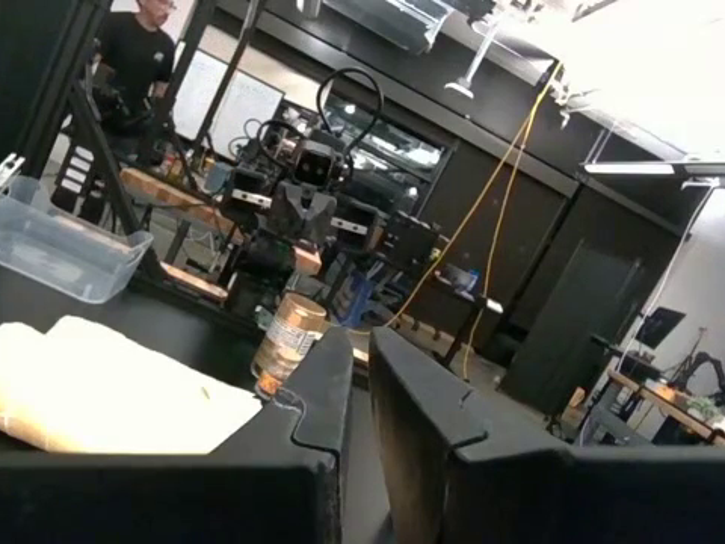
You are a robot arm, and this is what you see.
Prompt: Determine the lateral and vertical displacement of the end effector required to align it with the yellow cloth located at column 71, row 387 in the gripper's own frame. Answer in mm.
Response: left: 212 and down: 175

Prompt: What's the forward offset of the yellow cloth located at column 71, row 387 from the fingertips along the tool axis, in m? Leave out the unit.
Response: 0.242

